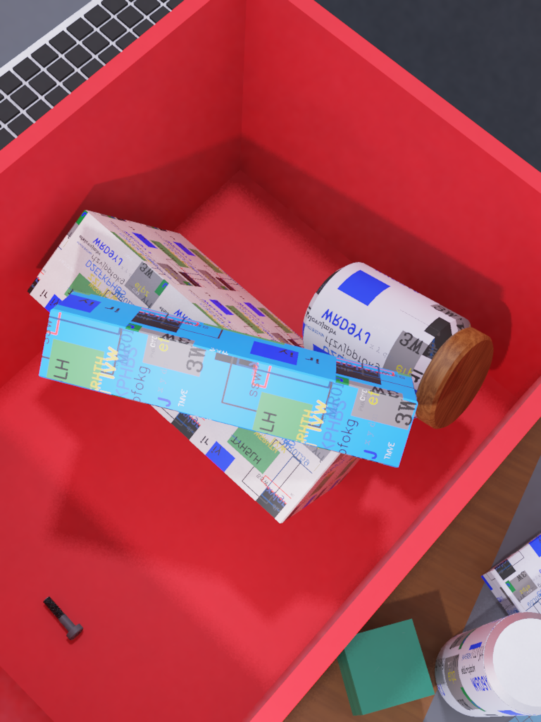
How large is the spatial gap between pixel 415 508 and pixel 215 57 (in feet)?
1.086

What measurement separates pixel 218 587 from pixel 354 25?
108.4 centimetres

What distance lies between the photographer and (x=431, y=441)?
0.693 m

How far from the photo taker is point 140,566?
0.651 metres

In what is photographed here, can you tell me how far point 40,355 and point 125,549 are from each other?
0.156 m

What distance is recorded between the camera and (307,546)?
2.170ft

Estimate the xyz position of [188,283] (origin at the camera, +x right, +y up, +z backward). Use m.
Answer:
(-0.050, 0.047, -0.588)

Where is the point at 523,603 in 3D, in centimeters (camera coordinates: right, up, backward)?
(16.6, -15.9, -63.3)

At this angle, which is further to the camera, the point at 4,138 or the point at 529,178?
the point at 4,138

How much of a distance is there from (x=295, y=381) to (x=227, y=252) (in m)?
0.264

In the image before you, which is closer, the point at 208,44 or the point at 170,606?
the point at 208,44

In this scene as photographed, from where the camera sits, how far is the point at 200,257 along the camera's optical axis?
2.246ft

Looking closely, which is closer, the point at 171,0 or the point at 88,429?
the point at 88,429

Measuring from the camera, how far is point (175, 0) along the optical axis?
80.2cm

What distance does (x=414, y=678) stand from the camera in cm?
59.3

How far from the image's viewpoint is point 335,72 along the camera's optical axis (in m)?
0.573

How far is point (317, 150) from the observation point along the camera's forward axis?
2.149ft
